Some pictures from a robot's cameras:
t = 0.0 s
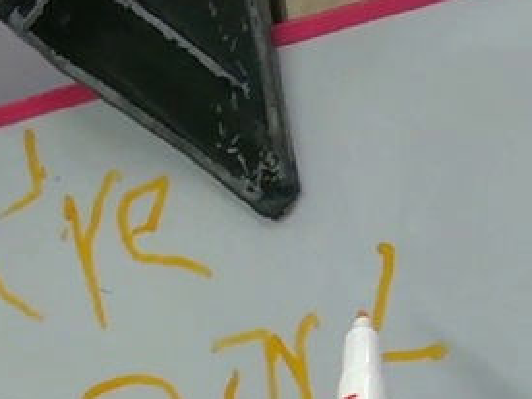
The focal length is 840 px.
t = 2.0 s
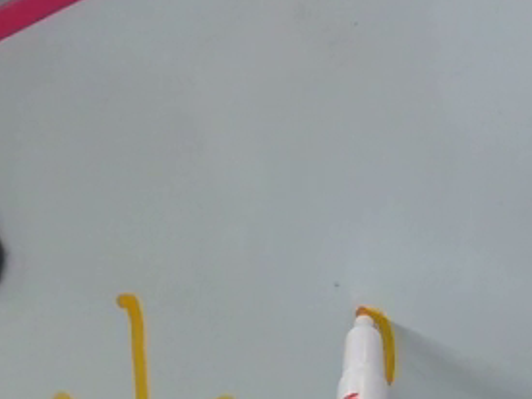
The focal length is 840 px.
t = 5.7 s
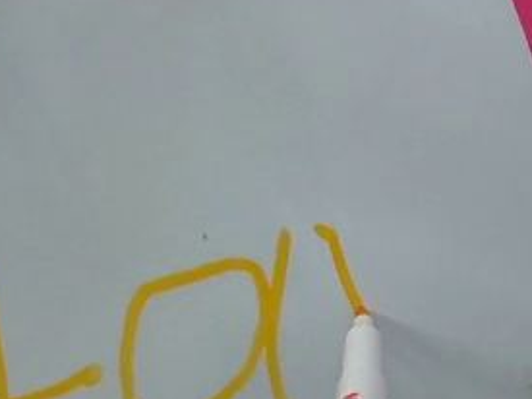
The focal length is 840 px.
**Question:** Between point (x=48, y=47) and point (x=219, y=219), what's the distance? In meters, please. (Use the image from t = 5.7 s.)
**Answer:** I get 0.045 m.

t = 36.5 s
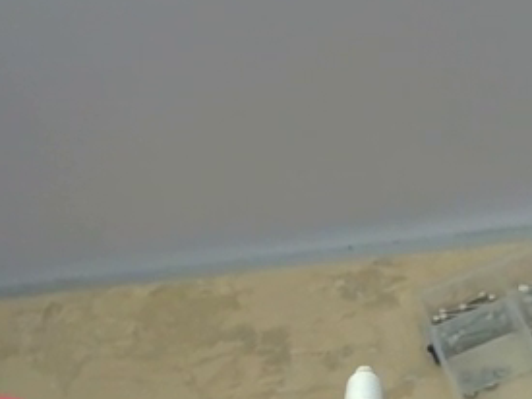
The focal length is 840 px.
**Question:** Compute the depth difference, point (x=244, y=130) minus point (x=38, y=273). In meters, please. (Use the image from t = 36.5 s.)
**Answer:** That's about -0.210 m.

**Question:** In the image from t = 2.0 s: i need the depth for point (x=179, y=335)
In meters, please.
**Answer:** Estimated at 0.188 m.

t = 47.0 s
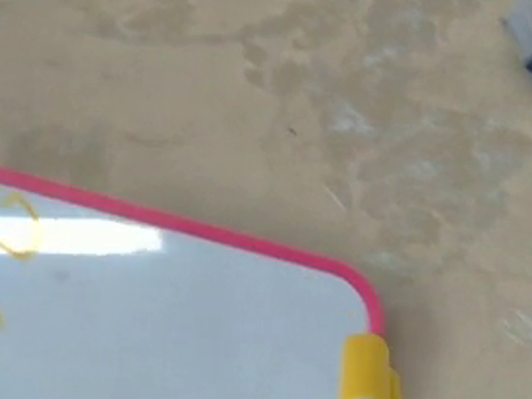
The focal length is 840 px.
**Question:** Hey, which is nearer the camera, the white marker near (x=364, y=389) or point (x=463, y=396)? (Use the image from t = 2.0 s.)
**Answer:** The white marker near (x=364, y=389) is nearer.

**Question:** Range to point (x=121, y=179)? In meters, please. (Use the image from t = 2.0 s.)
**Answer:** Around 0.183 m.

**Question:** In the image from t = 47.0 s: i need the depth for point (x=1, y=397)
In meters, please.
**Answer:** 0.313 m or so.

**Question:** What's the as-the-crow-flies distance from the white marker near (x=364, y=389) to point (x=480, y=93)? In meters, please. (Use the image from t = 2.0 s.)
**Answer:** Roughly 0.067 m in a straight line.

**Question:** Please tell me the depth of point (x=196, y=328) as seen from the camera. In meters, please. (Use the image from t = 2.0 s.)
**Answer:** 0.188 m.

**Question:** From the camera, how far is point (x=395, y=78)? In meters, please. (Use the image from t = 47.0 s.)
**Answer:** 0.399 m, roughly.

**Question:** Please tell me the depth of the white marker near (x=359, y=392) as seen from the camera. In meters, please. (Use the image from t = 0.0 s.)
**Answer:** Close to 0.142 m.

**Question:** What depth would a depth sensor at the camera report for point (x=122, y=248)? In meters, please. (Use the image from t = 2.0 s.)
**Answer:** Point (x=122, y=248) sits about 0.186 m away.

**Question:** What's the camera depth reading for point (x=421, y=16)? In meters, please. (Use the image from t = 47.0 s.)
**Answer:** Somewhere near 0.404 m.

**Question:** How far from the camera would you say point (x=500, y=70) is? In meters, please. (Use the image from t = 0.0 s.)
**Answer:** 0.214 m, roughly.

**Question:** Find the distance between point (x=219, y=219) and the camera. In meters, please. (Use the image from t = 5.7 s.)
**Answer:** It's 0.176 m away.

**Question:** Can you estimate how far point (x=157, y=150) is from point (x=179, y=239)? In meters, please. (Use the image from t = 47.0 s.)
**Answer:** The distance is about 0.133 m.

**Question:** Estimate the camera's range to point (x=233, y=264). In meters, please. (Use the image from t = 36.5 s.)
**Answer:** Roughly 0.842 m.

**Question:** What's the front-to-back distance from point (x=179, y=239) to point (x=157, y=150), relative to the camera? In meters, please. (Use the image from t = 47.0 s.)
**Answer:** Estimated 0.125 m.

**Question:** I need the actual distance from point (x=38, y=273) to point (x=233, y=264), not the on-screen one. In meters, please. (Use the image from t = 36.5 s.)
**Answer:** It comes to 0.249 m.

